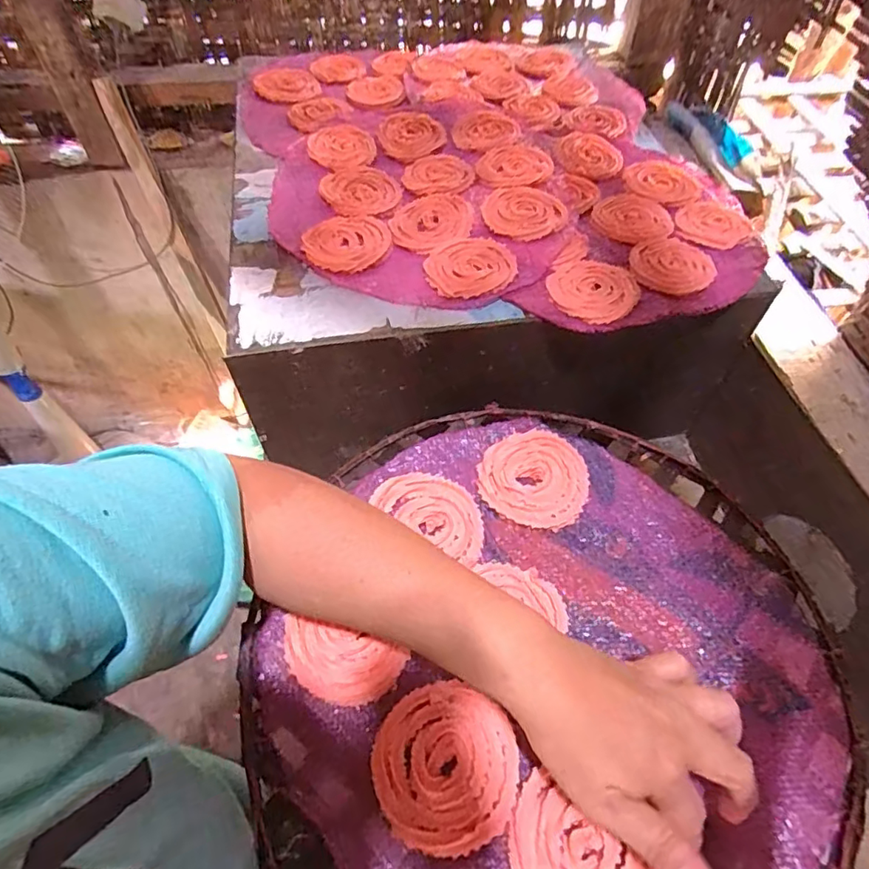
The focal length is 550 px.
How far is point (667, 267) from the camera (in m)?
0.533
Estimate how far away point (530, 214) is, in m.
0.573
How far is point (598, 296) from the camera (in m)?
0.515
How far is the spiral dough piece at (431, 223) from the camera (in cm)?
57.3
